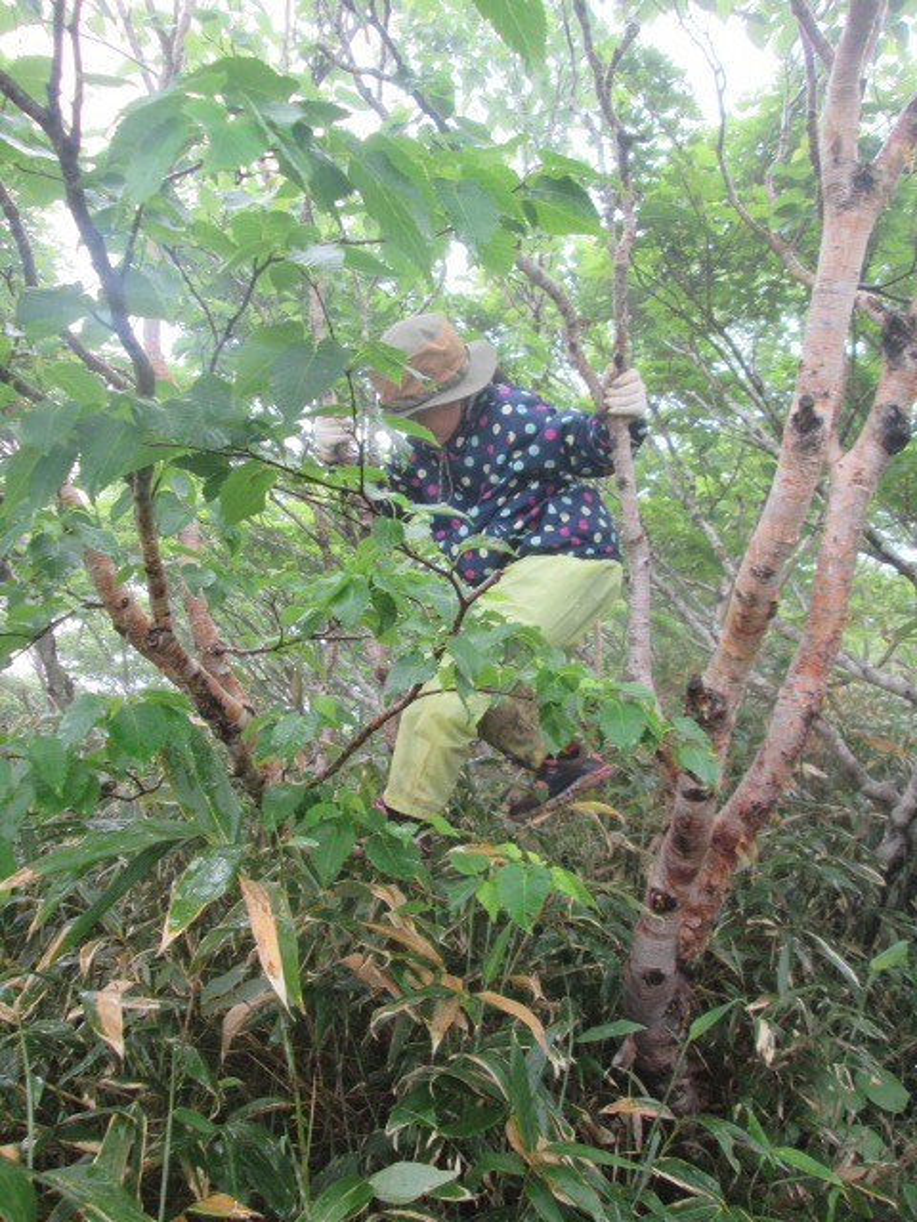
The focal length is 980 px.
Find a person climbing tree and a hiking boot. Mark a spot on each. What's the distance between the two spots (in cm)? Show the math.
Person climbing tree: pixel (526, 531), depth ≈ 236.8 cm
Hiking boot: pixel (560, 781), depth ≈ 246.8 cm
Difference across the image ≈ 63.2 cm
Depth difference = 246.8 - 236.8 = 10.0 cm
Straight-line distance = sqrt(difference across the image^2 + depth difference^2) = sqrt(63.2^2 + 10.0^2) = 64.0 cm
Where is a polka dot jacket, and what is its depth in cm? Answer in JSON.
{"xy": [514, 482], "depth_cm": 237.2}
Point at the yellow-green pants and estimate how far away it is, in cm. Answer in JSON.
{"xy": [457, 718], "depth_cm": 208.6}
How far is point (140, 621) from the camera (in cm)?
144.7
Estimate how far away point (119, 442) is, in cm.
113.2
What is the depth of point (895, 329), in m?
1.771
